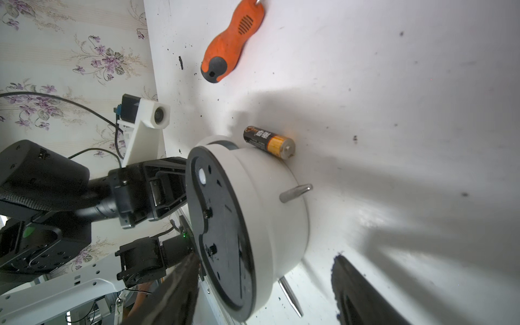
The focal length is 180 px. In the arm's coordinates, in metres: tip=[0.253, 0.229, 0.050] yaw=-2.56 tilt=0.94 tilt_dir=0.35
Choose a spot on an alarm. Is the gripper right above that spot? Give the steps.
Alarm: at (247, 225)
Spot straight below the gripper: (319, 230)
Offset right in the picture ~ -0.012 m
Offset up in the picture ~ 0.016 m
Picture right, in the arm's axes = (cos(yaw), sin(yaw)) = (cos(-2.56), sin(-2.56)) = (-0.836, -0.549)
Picture up, in the arm's axes = (-sin(yaw), cos(yaw)) = (0.549, -0.836)
Move = offset right * picture right + offset up * picture up = -0.012 * (-0.836, -0.549) + 0.016 * (0.549, -0.836) = (0.019, -0.007) m
New position = tip + move = (0.253, 0.229) + (0.019, -0.007) = (0.272, 0.222) m
Distance to move = sqrt(0.019**2 + (-0.007)**2) = 0.02025 m
Lined up (within 0.02 m)? 0.02025 >= 0.02, so no
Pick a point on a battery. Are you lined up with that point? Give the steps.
Battery: at (268, 142)
Spot straight below the gripper: (319, 230)
Offset right in the picture ~ -0.039 m
Offset up in the picture ~ 0.051 m
Picture right, in the arm's axes = (cos(yaw), sin(yaw)) = (cos(-2.56), sin(-2.56)) = (-0.836, -0.549)
Picture up, in the arm's axes = (-sin(yaw), cos(yaw)) = (0.549, -0.836)
Move = offset right * picture right + offset up * picture up = -0.039 * (-0.836, -0.549) + 0.051 * (0.549, -0.836) = (0.061, -0.021) m
New position = tip + move = (0.253, 0.229) + (0.061, -0.021) = (0.314, 0.208) m
Distance to move = sqrt(0.061**2 + (-0.021)**2) = 0.065 m
Lined up (within 0.02 m)? 0.065 >= 0.02, so no
